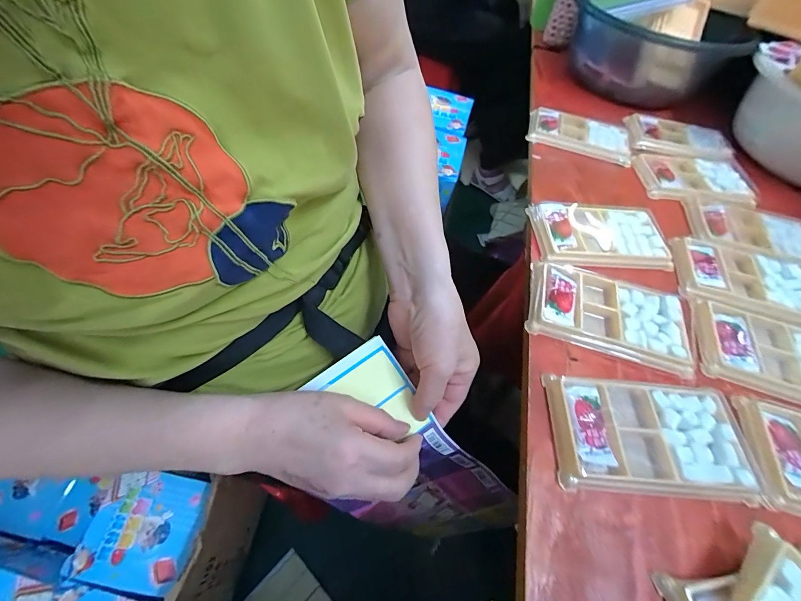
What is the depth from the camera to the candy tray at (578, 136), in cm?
46.4
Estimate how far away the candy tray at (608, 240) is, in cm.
35.5
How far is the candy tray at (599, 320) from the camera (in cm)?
30.1
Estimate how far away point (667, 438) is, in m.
0.240
